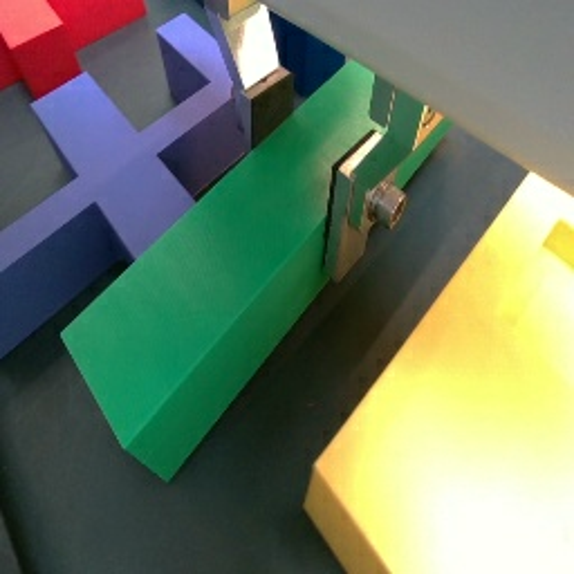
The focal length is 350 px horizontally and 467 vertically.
Checking: how far is pixel column 458, row 375 from my camera right now?
1) 90.6cm
2) 19.2cm
3) 8.9cm
4) 41.8cm
3)
Checking: how far is pixel column 306, row 355 from my camera right now?
1) 51.6cm
2) 27.8cm
3) 15.0cm
3)
Checking: how far is pixel column 505, row 501 from my camera right now?
1) 4.7cm
2) 7.7cm
2)
Checking: how far is pixel column 95, row 362 from my camera right now?
1) 15.7cm
2) 6.3cm
3) 24.8cm
4) 9.9cm
4)
Checking: how far is pixel column 227, row 48 from my camera right now?
1) 24.8cm
2) 49.3cm
3) 12.4cm
3)
Checking: how far is pixel column 364, row 496 from my camera right now?
1) 3.5cm
2) 7.7cm
2)
Depth estimate for pixel column 196, row 265, please.
1) 7.7cm
2) 11.3cm
2)
